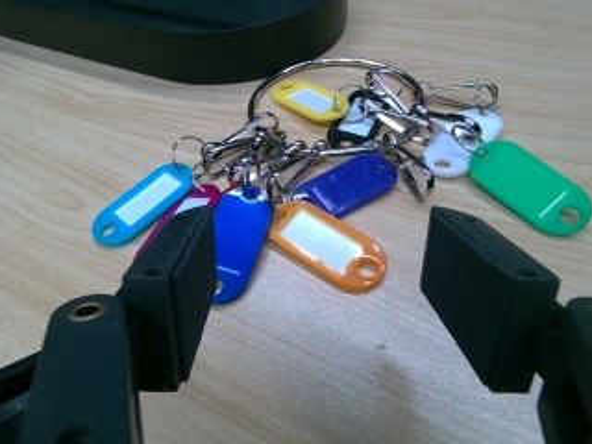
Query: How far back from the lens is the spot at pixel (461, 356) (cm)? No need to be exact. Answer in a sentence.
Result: From the lens, the spot at pixel (461, 356) is about 12 cm away.
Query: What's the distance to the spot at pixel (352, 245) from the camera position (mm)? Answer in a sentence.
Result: Measured from the camera, the spot at pixel (352, 245) is 144 mm away.
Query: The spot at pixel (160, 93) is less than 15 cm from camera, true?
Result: No
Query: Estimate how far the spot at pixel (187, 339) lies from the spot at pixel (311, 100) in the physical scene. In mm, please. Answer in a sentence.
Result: The spot at pixel (311, 100) and the spot at pixel (187, 339) sit about 153 mm from each other.
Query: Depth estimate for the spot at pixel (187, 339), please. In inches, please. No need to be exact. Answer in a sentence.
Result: The spot at pixel (187, 339) is at a depth of 3 in.
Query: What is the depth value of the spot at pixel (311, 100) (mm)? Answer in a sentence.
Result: The spot at pixel (311, 100) lies at roughly 201 mm from the camera.
